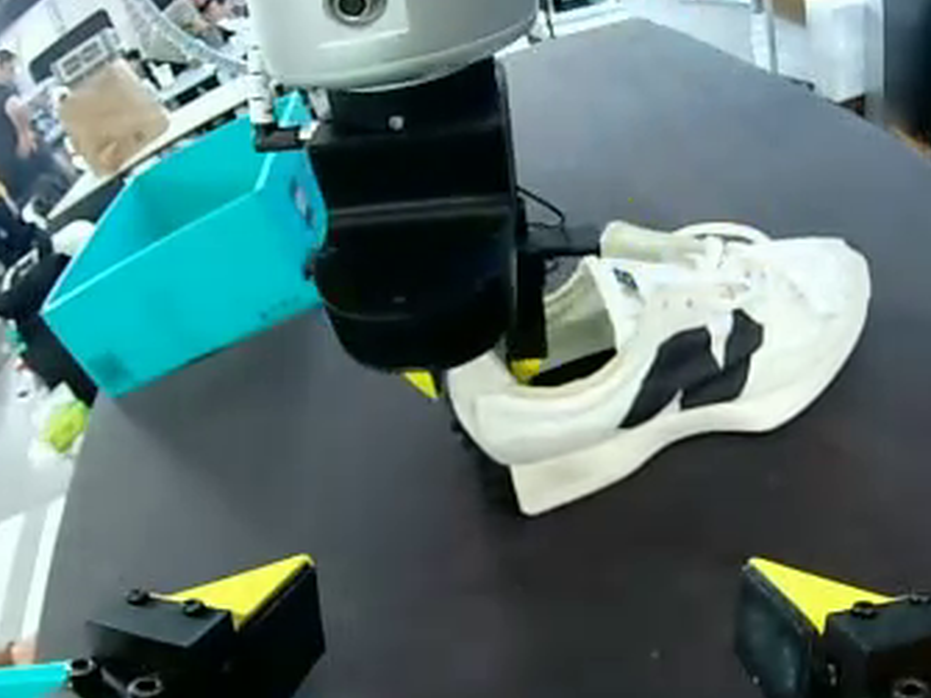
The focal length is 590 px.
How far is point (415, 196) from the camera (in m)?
0.198
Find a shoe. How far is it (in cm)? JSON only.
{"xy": [710, 329], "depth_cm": 30.6}
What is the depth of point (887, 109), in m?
1.801
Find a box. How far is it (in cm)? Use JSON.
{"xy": [109, 115], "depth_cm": 166.2}
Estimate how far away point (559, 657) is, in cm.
27.6
